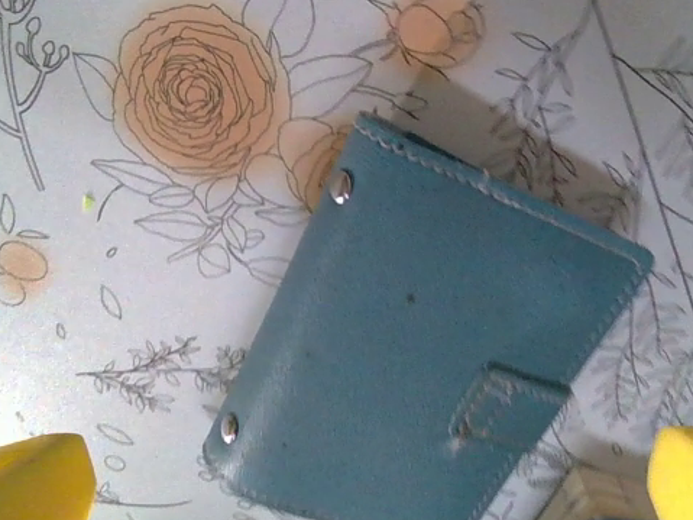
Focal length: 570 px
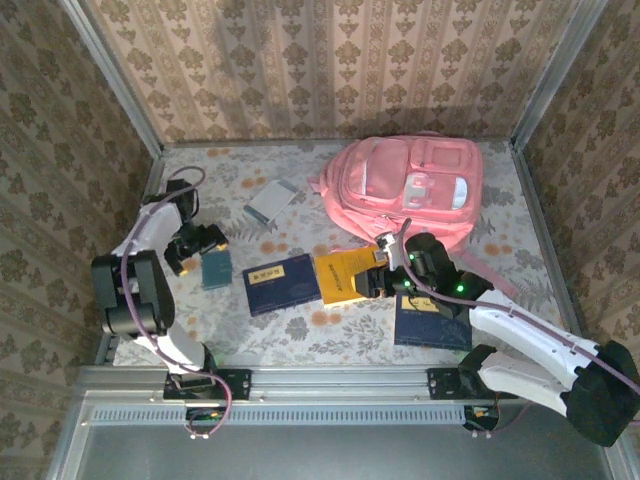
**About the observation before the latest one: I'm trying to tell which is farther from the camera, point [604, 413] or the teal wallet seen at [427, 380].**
Point [604, 413].

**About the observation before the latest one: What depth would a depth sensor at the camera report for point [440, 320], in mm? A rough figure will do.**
133 millimetres.

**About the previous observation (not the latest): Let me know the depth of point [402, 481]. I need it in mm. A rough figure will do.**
151 millimetres.

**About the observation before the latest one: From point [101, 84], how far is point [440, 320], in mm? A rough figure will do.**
96 millimetres.

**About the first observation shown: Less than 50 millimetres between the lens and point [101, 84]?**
Nope.

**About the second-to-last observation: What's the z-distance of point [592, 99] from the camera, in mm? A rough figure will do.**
130 millimetres.

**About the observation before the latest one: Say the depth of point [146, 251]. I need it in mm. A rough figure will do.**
147 millimetres.

